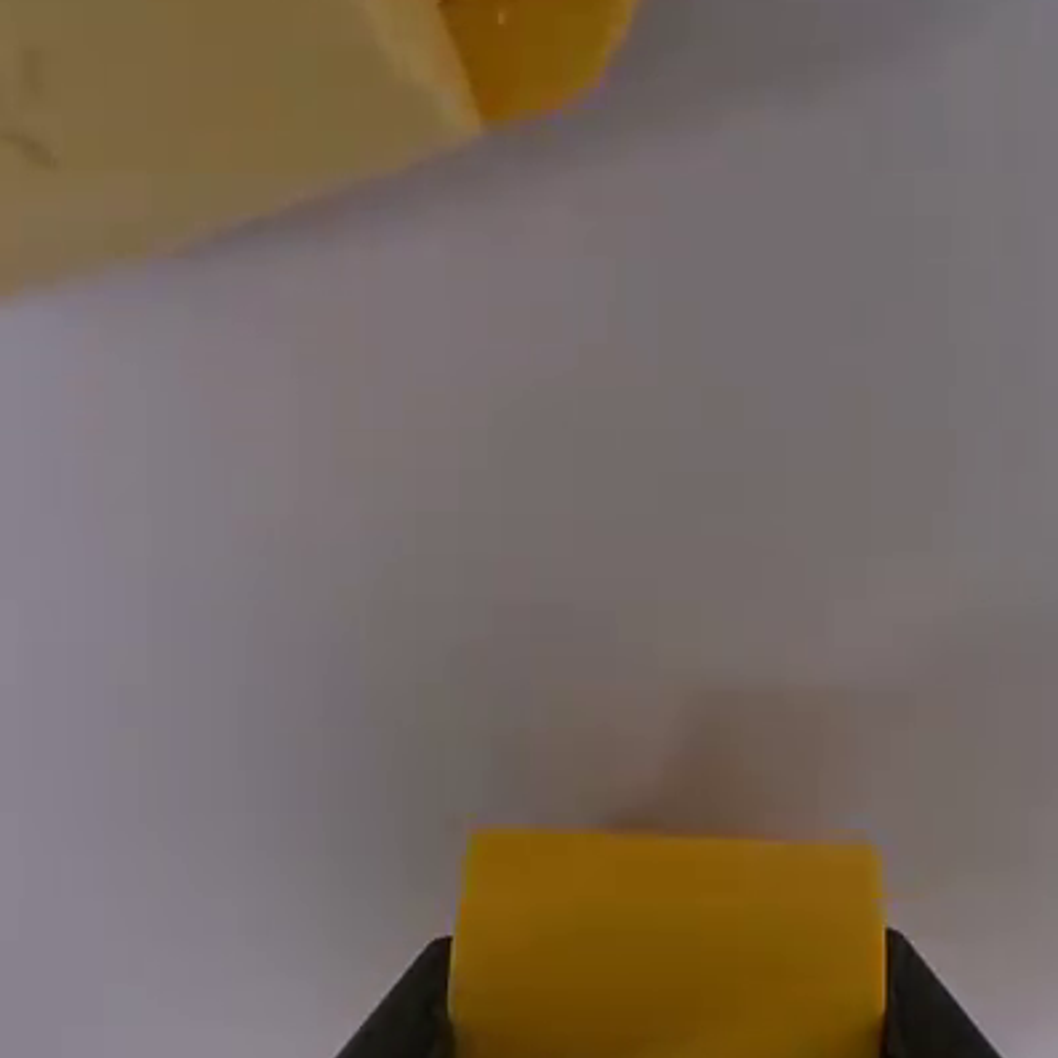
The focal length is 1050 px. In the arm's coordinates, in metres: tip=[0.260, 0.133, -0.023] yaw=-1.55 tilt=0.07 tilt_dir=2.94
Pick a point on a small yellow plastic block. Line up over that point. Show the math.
Small yellow plastic block: at (670, 987)
Going straight down, the gripper lands at: (669, 995)
Error right in the image ~ 0.000 m
Error up in the image ~ 0.016 m
Image right, in the arm's axes = (cos(yaw), sin(yaw)) = (cos(-1.55), sin(-1.55)) = (0.021, -1.000)
Image up, in the arm's axes = (-sin(yaw), cos(yaw)) = (1.000, 0.021)
Move = error right * image right + error up * image up = 0.000 * (0.021, -1.000) + 0.016 * (1.000, 0.021) = (0.016, 0.000) m
Target = tip + move = (0.260, 0.133) + (0.016, 0.000) = (0.276, 0.133) m
Length of the move = sqrt(0.016**2 + 0.000**2) = 0.016 m
Lined up already (within 0.02 m)? 0.016 < 0.02, so yes
